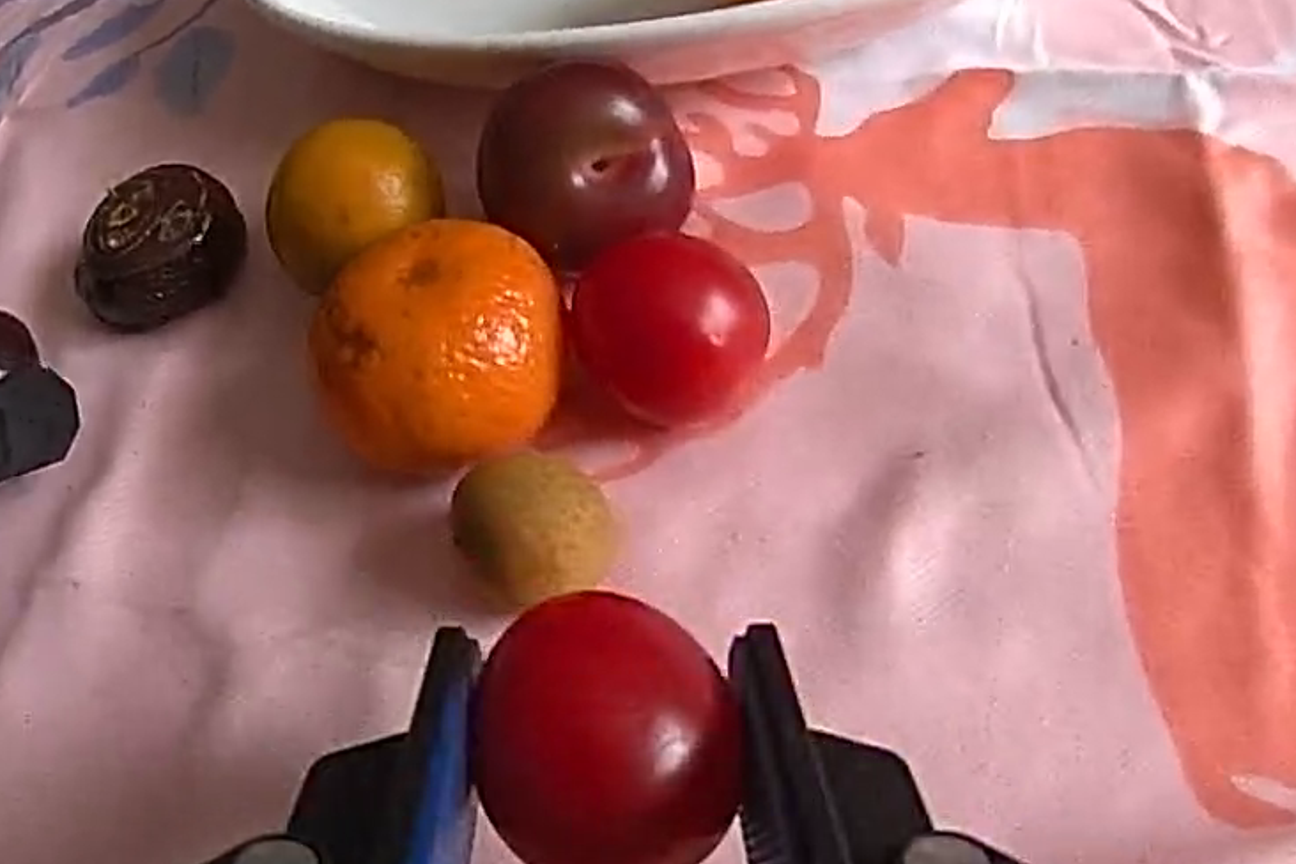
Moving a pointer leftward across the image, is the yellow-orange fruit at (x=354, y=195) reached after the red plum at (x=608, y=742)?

Yes

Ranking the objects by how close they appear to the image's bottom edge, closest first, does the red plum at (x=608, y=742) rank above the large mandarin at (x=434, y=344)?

Yes

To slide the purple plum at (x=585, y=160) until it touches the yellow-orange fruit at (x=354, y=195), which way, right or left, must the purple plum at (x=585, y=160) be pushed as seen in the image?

Left

